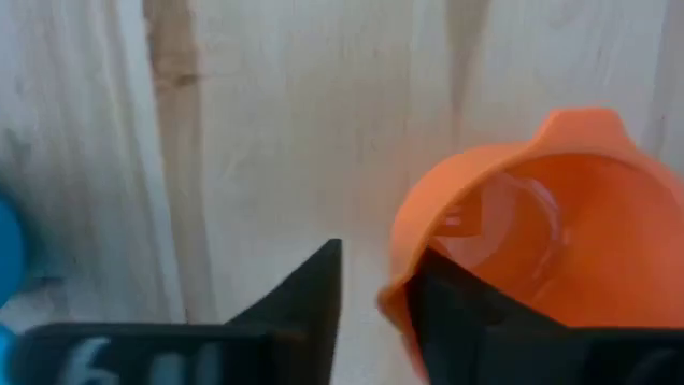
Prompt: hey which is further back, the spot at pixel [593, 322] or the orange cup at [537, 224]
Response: My answer is the orange cup at [537, 224].

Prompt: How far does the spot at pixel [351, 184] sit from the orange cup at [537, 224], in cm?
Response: Around 7.1 cm, point to point.

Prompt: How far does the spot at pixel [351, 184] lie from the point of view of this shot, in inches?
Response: Approximately 5.2 in.

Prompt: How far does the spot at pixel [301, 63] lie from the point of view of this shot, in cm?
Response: Approximately 12.3 cm.

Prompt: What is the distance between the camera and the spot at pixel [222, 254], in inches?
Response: That's 5.4 in.

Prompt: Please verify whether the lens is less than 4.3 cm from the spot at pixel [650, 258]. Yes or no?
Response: No.

